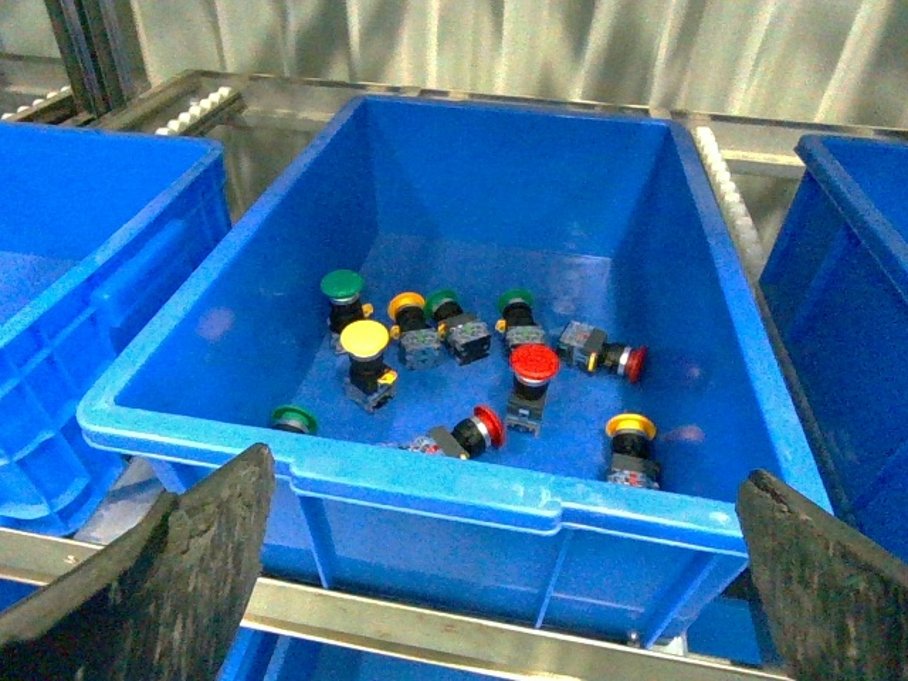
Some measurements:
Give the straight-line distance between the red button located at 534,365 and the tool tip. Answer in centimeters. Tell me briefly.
Distance is 35.6cm.
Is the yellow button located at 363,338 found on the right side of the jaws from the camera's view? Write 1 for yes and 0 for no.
0
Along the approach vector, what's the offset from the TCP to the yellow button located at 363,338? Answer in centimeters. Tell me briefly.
Roughly 32.8cm.
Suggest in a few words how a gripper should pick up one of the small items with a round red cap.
Grip gently around its black body.
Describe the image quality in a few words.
Grainy, with oversharpened edges.
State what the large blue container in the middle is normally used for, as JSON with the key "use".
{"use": "storing and carrying items"}
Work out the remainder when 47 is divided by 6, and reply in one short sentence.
The remainder is 5.
